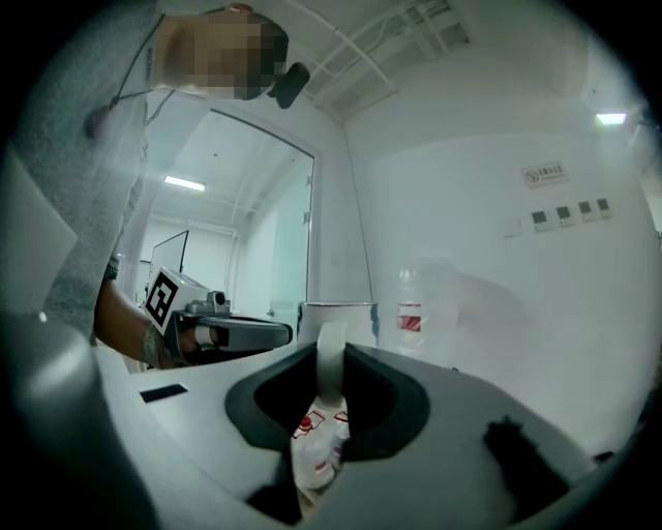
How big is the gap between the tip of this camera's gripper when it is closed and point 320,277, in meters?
0.904

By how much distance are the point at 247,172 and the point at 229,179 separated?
1.655ft

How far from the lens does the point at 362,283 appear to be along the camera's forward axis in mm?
985

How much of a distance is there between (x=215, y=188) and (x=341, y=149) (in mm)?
3111

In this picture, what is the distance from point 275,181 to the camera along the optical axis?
9.665 feet

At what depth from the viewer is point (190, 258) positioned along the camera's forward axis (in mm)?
3378

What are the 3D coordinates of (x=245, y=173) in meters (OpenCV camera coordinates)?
(-1.752, -1.829, 2.671)

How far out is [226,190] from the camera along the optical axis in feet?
9.689

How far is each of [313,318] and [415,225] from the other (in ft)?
2.841

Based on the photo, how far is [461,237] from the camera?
612 mm

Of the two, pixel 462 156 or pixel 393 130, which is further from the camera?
pixel 393 130

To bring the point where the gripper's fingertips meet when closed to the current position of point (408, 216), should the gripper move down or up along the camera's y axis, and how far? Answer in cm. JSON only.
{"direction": "up", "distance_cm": 32.2}

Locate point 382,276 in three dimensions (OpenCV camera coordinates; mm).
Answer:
(294, 78, 891)

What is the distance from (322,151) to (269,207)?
2.121 metres

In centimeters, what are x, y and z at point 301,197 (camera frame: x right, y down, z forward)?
(-24.4, -53.0, 117.8)

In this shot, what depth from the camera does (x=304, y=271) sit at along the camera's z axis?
1.007m

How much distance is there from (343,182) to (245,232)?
3932mm

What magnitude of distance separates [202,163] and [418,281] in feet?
12.681

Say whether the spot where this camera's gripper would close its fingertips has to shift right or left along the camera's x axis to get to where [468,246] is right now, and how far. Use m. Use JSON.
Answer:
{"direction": "right", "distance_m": 0.637}

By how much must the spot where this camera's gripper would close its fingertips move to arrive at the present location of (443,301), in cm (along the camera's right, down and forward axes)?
(39.6, 8.1, 36.5)

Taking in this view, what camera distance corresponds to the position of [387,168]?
0.969 metres

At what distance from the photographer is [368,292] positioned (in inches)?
37.03

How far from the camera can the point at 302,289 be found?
1.016 m

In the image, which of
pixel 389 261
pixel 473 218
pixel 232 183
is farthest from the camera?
pixel 232 183

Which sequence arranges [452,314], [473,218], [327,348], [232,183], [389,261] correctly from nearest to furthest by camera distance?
[327,348] < [452,314] < [473,218] < [389,261] < [232,183]

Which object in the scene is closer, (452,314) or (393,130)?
(452,314)
